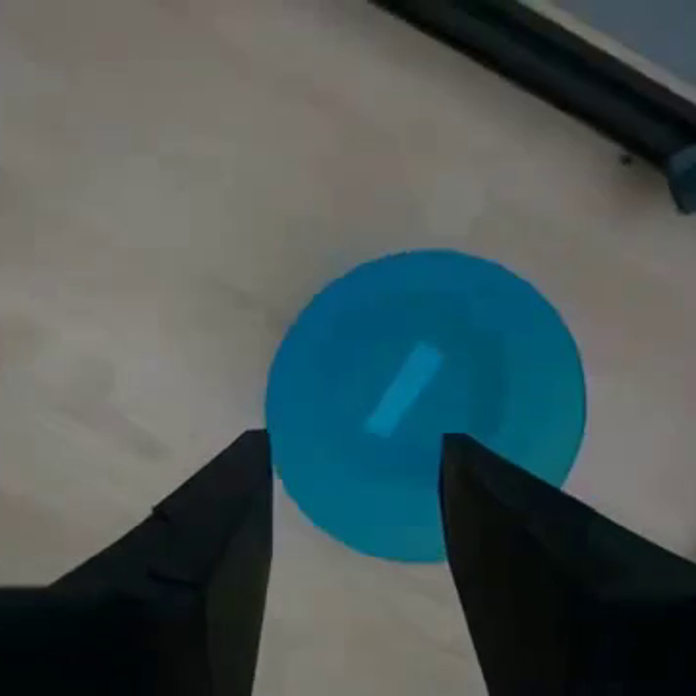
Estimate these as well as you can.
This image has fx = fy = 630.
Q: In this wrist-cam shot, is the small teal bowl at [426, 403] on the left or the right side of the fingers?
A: right
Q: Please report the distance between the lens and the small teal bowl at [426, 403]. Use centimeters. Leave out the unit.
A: 27.6
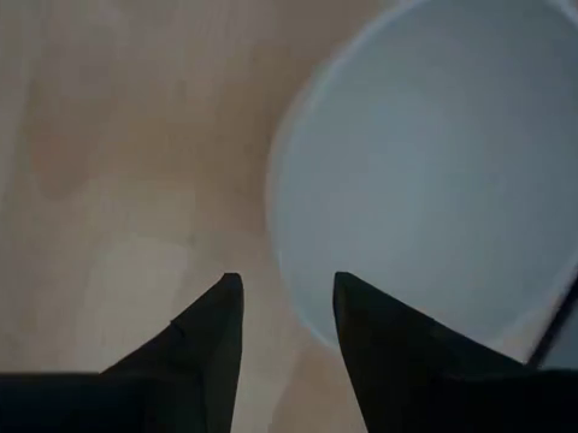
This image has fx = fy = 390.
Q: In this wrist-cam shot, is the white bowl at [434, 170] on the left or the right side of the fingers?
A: right
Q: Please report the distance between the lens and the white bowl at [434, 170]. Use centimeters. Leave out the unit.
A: 22.5
